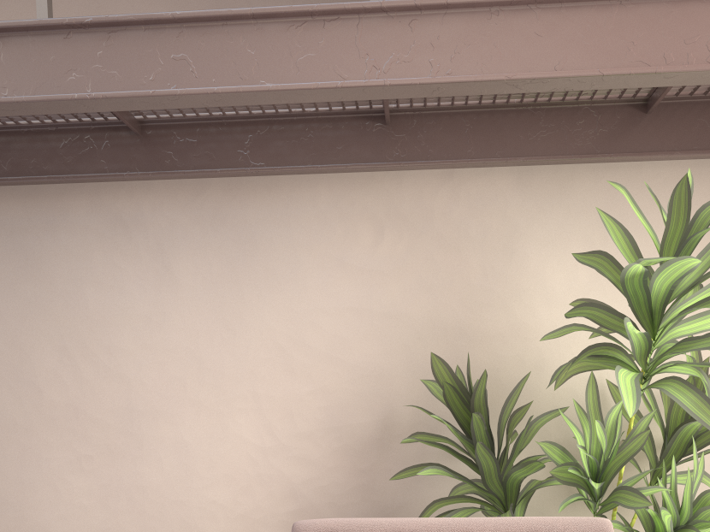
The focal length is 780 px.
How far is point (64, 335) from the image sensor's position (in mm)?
2854

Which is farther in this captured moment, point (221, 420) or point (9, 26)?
point (221, 420)

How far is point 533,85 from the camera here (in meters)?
2.15

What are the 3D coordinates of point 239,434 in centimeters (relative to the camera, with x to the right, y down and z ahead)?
(-42, 59, 275)

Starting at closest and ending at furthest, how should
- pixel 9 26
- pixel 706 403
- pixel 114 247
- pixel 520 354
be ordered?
pixel 706 403 < pixel 9 26 < pixel 520 354 < pixel 114 247

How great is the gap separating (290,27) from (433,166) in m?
0.79

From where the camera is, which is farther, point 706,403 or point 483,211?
point 483,211

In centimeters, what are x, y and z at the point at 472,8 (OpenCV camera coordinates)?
(30, -62, 217)

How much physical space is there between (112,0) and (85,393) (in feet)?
9.69

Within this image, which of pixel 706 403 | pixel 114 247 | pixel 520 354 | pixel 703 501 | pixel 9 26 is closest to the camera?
pixel 706 403

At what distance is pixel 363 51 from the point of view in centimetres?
218

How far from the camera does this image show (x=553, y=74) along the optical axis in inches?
82.6

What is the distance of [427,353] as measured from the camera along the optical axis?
8.99 ft

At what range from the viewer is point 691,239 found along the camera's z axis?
194 cm

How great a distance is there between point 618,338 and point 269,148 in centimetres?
138

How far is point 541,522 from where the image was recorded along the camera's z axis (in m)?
1.78

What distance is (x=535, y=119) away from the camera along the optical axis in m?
2.83

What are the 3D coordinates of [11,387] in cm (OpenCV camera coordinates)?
(-126, 44, 284)

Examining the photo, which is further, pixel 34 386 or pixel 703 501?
pixel 34 386

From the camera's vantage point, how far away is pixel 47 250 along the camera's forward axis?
2909mm

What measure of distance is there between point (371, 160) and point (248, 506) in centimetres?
129

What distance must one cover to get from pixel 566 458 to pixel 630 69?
3.22 ft

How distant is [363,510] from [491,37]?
5.03 feet
